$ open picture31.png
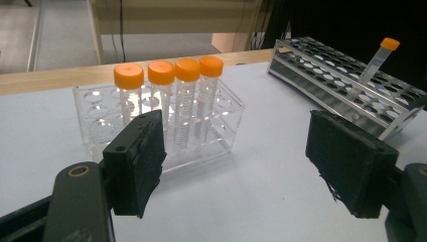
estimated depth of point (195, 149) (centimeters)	25.5
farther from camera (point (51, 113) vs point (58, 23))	point (58, 23)
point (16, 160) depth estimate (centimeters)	22.2
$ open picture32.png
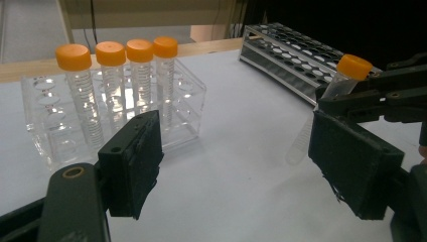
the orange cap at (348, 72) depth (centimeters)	15.6
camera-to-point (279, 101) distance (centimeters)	37.3
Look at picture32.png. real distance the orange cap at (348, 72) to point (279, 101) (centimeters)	21.8
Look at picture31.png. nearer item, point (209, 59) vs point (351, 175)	point (351, 175)
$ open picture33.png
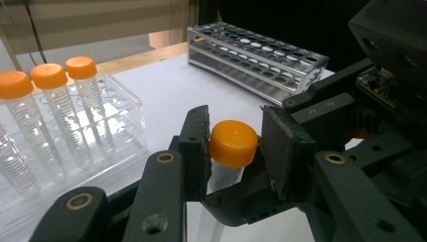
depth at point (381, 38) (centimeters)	9.1
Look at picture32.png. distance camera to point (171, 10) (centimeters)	150.2
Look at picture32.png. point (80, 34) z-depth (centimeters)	132.5
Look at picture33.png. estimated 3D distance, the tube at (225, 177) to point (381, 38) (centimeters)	8.9
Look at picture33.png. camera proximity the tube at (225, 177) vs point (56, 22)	tube at (225, 177)
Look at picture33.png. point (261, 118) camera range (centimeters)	34.1
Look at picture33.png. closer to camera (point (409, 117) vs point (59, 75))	point (409, 117)
